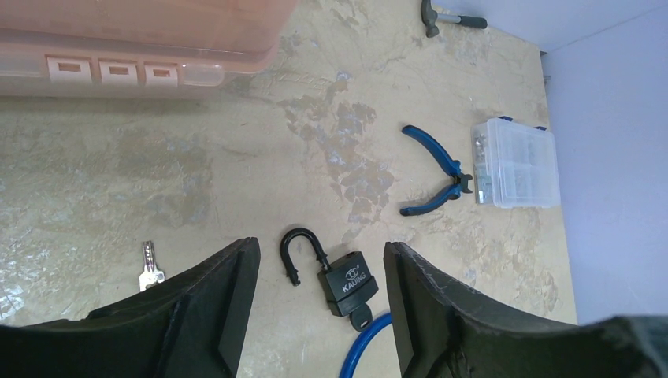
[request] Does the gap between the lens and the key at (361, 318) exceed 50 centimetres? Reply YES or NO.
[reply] NO
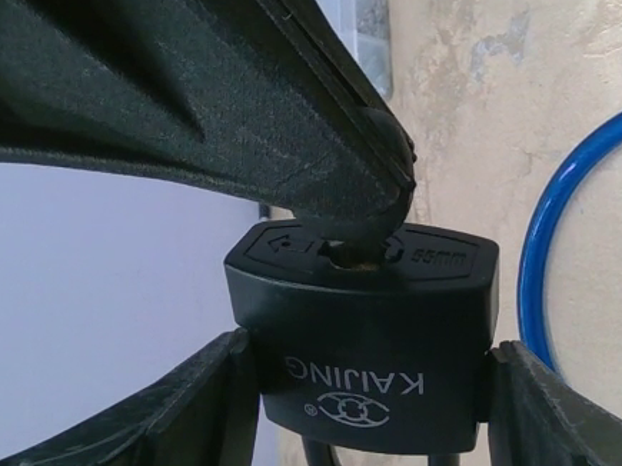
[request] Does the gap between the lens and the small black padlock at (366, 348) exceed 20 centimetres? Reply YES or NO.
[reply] NO
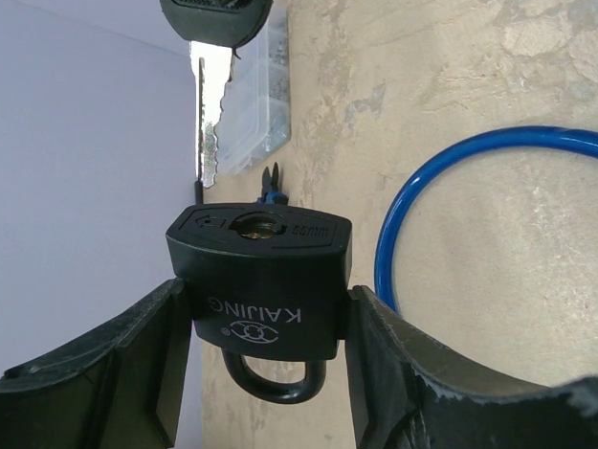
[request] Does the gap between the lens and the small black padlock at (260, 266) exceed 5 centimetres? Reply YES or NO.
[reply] YES
